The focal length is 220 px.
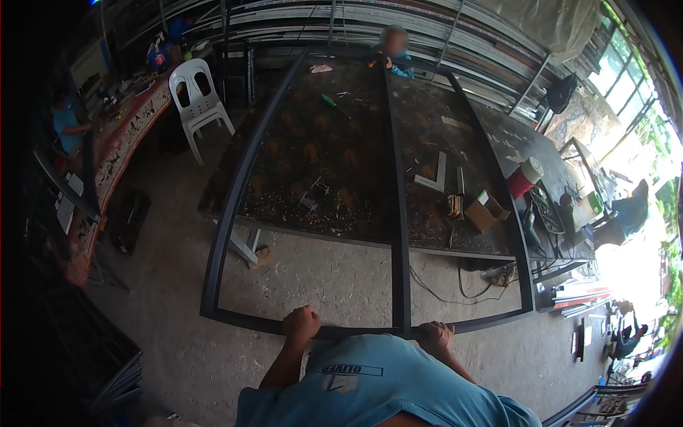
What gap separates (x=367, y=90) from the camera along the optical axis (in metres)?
1.104

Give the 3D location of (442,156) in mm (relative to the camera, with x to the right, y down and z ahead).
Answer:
(373, -243, 942)

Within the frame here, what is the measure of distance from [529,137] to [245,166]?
1.854m

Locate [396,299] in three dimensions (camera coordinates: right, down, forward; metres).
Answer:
(0.101, 0.260, 0.594)

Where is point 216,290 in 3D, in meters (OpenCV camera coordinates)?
(-0.425, 0.236, 0.506)

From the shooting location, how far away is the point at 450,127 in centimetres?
108.3

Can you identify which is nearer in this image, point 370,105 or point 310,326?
point 310,326

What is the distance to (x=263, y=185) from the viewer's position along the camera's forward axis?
0.715 metres

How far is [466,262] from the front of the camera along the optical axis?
1.509 m

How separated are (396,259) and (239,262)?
42.45 inches

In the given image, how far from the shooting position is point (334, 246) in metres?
1.421

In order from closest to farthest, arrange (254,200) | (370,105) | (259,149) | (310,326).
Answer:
(310,326) < (254,200) < (259,149) < (370,105)

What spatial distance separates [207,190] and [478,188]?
1.105 m

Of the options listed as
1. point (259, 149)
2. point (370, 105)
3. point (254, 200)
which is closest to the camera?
point (254, 200)

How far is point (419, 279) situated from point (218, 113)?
6.446 ft

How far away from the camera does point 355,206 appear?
0.739 metres

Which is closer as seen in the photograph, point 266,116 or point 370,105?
point 266,116

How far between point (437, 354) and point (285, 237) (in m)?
1.173

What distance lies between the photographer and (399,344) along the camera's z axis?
1.189 feet

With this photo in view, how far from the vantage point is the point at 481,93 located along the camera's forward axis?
1.847 m

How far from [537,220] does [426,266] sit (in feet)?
2.672

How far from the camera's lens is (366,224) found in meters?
0.710
